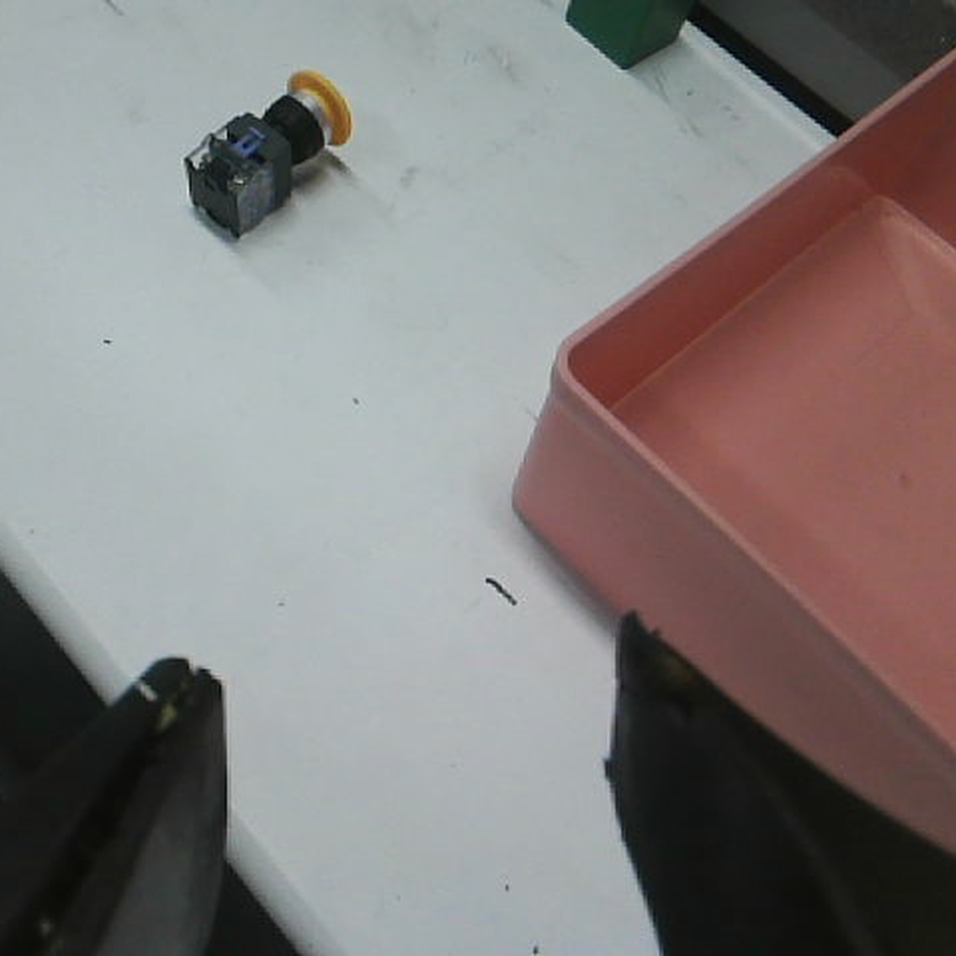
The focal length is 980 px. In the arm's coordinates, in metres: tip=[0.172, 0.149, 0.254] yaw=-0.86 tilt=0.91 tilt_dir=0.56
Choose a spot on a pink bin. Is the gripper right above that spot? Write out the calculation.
Pink bin: pixel (783, 459)
Where the gripper would land: (284, 928)
Error right in the image: about 0.210 m
Error up in the image: about 0.186 m
Image right, in the arm's axes = (cos(yaw), sin(yaw)) = (cos(-0.86), sin(-0.86)) = (0.652, -0.758)
Image up, in the arm's axes = (-sin(yaw), cos(yaw)) = (0.758, 0.652)
Move = error right * image right + error up * image up = 0.210 * (0.652, -0.758) + 0.186 * (0.758, 0.652) = (0.278, -0.038) m
New position = tip + move = (0.172, 0.149) + (0.278, -0.038) = (0.450, 0.111) m
Distance to move = sqrt(0.278^2 + (-0.038)^2) = 0.281 m
Lined up (within 0.02 m)? 0.281 >= 0.02, so no
